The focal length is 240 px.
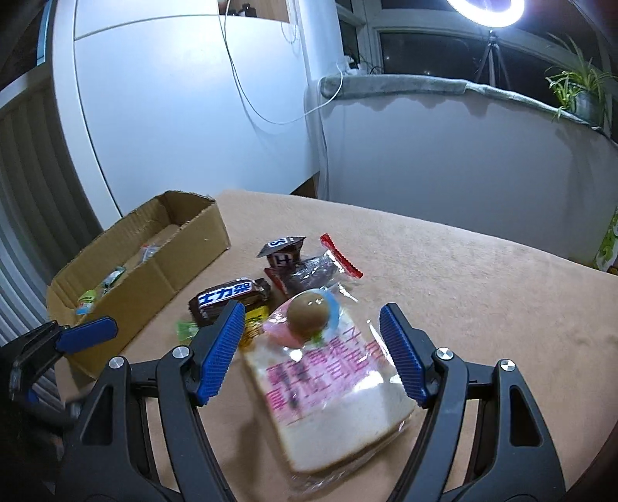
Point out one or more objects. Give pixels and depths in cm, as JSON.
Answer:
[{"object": "bagged bread", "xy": [332, 406], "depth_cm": 10.7}]

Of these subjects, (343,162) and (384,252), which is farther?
(343,162)

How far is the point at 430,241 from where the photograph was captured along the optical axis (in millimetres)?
252

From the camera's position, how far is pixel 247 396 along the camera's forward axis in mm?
143

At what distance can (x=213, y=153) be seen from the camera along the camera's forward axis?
1.412ft

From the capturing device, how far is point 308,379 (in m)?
0.12

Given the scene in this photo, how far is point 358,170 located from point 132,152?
0.63 metres

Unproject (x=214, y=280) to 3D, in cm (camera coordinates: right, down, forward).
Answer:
(-10.5, 4.0, 24.8)

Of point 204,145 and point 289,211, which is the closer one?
point 289,211

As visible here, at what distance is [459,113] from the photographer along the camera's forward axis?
18.27 inches

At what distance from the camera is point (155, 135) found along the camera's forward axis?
1.008 feet

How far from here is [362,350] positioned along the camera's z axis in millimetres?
132

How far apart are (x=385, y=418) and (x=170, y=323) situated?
21.0 cm

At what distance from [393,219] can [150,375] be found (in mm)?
296

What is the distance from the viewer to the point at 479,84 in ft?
1.27

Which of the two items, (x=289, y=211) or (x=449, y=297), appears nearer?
(x=449, y=297)

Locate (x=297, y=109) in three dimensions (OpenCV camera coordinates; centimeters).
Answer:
(-3.7, -39.6, 62.0)

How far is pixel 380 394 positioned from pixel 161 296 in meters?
0.23
